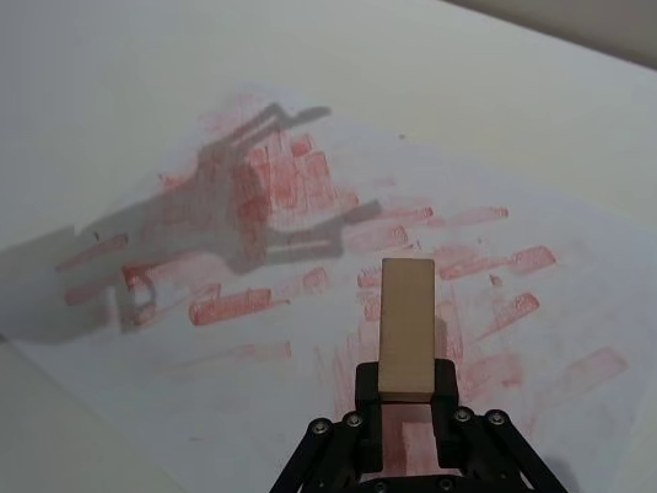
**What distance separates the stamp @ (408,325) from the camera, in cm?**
About 16.4 centimeters

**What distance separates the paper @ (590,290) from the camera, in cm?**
About 21.7 centimeters

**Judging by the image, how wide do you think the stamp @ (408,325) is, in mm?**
About 19 millimeters

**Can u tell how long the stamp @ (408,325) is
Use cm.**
About 4.9 centimeters

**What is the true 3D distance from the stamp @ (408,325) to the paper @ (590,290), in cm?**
About 10.0 centimeters

